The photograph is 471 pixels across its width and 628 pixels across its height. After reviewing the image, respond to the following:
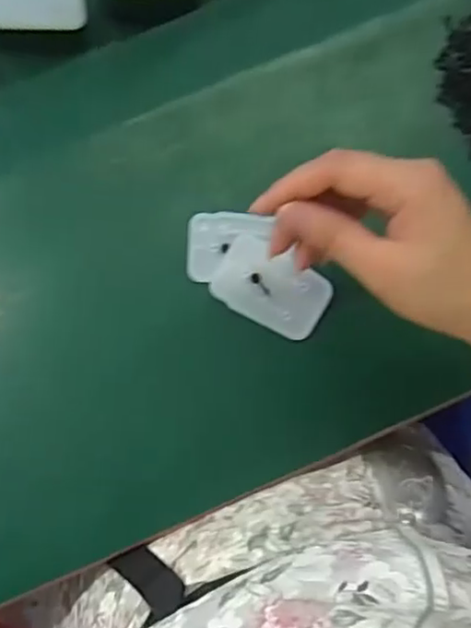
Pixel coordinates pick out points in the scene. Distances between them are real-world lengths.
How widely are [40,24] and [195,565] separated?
336 mm

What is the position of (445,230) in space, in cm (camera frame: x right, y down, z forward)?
(9.2, -3.6, 27.8)

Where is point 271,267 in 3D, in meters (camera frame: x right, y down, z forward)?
(0.021, -0.027, 0.381)

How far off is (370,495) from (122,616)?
0.169 metres

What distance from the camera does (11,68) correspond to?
40.6 cm

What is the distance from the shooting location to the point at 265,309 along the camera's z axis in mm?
382

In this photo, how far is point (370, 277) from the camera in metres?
0.290

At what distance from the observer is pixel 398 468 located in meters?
0.395

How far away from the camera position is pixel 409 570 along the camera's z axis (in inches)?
8.83

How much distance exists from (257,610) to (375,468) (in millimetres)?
189

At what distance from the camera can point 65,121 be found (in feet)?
1.264

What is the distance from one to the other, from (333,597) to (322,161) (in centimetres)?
18.6

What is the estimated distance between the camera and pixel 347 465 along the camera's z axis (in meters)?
0.393

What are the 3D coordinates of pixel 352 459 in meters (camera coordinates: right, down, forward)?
(0.076, 0.097, 0.397)

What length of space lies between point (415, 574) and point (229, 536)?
0.474 feet

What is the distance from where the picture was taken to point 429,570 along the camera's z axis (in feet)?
0.727

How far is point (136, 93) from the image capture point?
0.397 metres
